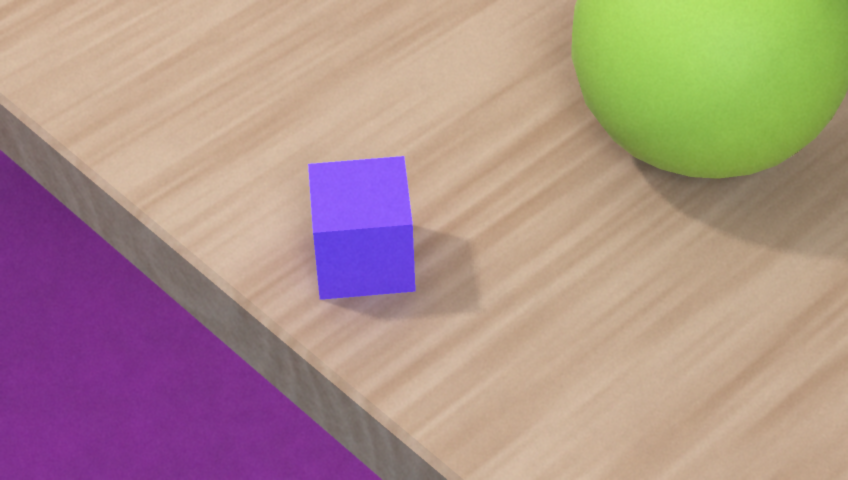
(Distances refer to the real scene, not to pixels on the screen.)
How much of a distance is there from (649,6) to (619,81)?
0.073 feet

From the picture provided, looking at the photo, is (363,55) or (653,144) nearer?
(653,144)

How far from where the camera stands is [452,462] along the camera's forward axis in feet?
1.550

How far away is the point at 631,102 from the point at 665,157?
0.067 feet

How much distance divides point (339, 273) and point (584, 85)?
0.088m

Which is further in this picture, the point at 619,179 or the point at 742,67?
the point at 619,179

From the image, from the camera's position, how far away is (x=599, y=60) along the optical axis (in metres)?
0.508

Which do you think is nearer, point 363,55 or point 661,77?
point 661,77

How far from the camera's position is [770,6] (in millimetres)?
489

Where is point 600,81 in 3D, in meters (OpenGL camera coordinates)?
(0.049, 0.044, -0.510)

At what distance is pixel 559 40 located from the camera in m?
0.586

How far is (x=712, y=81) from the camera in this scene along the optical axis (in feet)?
1.611

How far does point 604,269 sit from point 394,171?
2.57 inches

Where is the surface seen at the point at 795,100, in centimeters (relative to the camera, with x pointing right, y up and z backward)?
(10.0, 3.8, -49.7)

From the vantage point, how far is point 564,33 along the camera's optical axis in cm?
58.9

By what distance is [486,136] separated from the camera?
1.825 ft

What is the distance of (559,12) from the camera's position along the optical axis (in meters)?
0.596

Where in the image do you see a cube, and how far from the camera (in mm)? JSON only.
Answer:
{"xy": [362, 227], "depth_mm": 494}
